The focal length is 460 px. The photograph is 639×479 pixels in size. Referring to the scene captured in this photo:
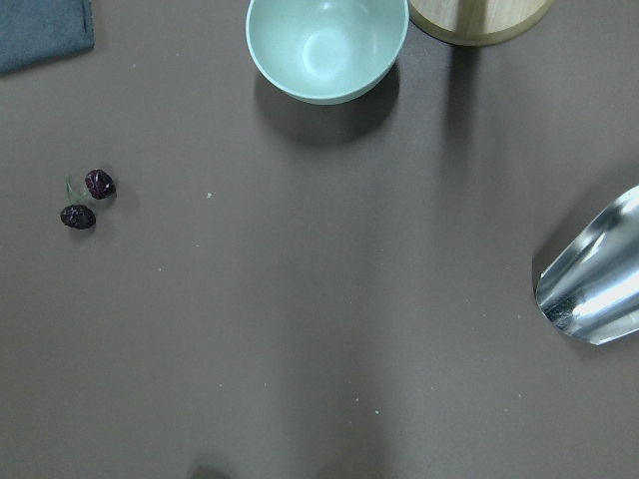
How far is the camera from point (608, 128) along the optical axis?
38.9 cm

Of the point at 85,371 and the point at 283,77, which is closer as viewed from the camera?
the point at 283,77

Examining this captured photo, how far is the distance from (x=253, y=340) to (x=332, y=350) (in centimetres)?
7.3

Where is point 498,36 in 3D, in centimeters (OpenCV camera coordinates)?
(15.6, -17.7, 40.4)

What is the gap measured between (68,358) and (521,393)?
0.41 meters

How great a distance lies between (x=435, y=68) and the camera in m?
0.42

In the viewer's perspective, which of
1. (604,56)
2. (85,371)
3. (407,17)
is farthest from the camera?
(85,371)

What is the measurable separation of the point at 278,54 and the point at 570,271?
0.31 meters

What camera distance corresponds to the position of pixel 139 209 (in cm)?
44.4

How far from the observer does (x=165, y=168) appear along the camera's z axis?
44.5 centimetres

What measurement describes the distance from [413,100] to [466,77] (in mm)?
50

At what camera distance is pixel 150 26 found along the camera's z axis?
463 mm

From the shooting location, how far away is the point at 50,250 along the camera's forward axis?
45.3 cm

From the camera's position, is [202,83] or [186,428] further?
[202,83]

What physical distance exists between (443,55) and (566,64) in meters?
0.10

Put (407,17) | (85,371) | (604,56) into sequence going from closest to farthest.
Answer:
(407,17) < (604,56) < (85,371)

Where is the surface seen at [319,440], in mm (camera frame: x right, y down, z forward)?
(-1, 174, 397)

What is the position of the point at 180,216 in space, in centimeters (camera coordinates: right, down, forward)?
(-13.3, -2.1, 43.7)

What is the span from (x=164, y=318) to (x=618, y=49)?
46.7 centimetres

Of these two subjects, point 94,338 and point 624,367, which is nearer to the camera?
point 624,367

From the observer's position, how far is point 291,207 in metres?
0.42

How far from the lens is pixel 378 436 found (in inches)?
15.36

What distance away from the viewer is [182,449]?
0.41 m
